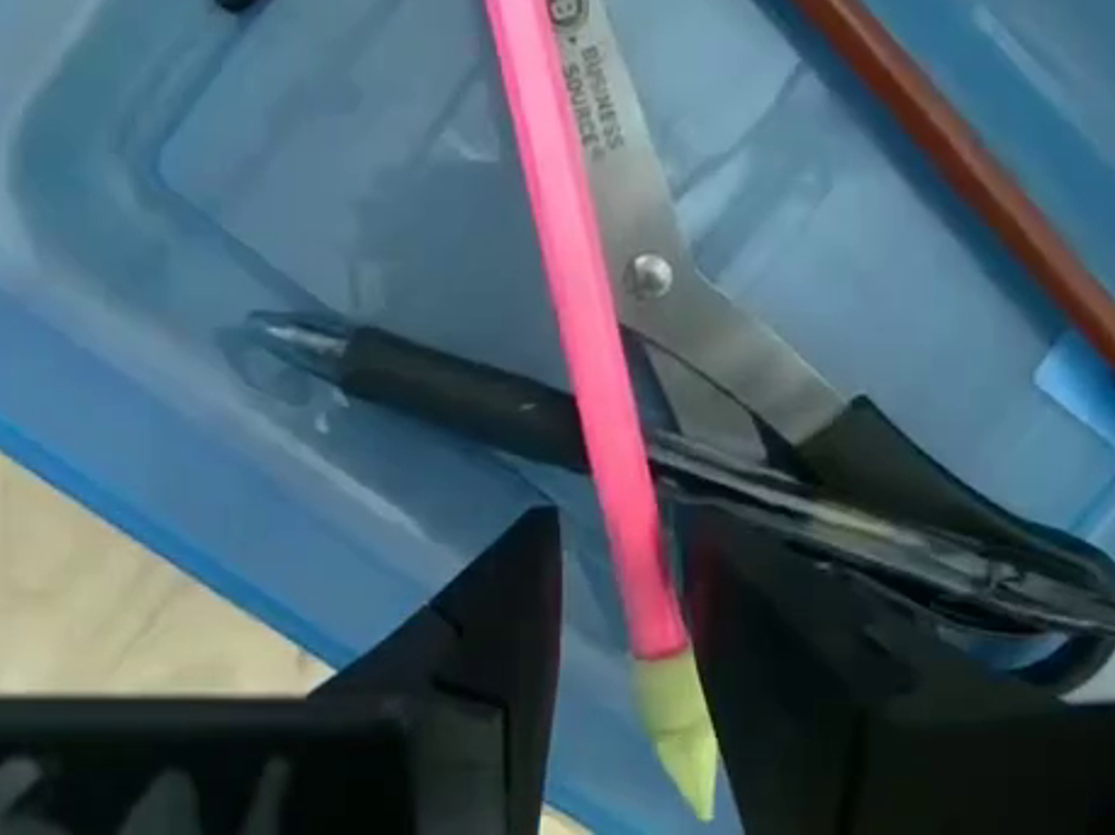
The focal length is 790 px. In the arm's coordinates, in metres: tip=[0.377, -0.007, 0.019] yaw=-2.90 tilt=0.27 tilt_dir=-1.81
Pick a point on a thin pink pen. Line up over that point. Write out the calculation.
Thin pink pen: at (673, 709)
Spot straight below the gripper: (620, 533)
Offset right in the image: about 0.007 m
Offset up in the image: about -0.023 m
Image right, in the arm's axes = (cos(yaw), sin(yaw)) = (cos(-2.90), sin(-2.90)) = (-0.971, -0.239)
Image up, in the arm's axes = (-sin(yaw), cos(yaw)) = (0.239, -0.971)
Move = offset right * image right + offset up * image up = 0.007 * (-0.971, -0.239) + (-0.023) * (0.239, -0.971) = (-0.012, 0.021) m
Target = tip + move = (0.377, -0.007) + (-0.012, 0.021) = (0.365, 0.014) m
Distance to move = sqrt((-0.012)^2 + 0.021^2) = 0.024 m
Lined up to begin with (within 0.02 m)? 0.024 >= 0.02, so no
